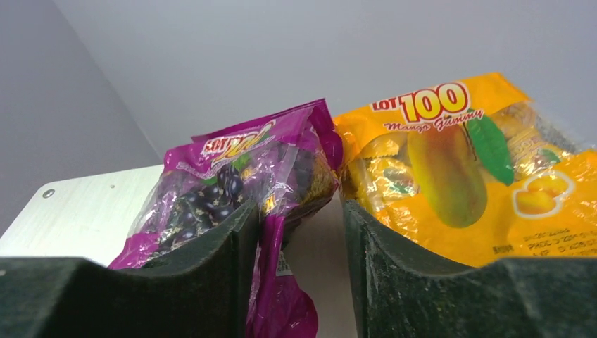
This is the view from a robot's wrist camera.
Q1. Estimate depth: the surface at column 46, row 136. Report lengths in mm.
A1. 534

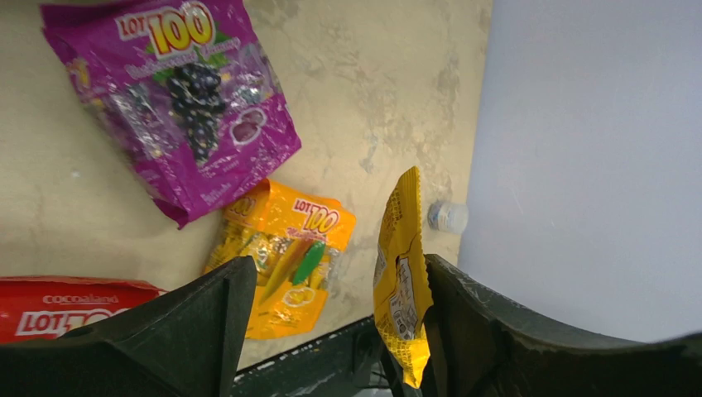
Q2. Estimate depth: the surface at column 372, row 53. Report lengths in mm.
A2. 488

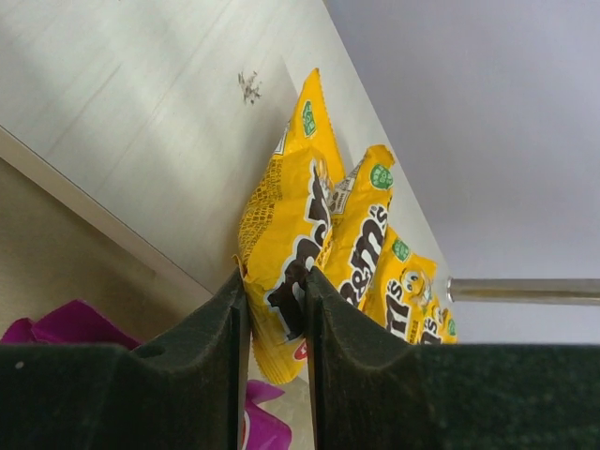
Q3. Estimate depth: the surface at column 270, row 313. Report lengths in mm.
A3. 120

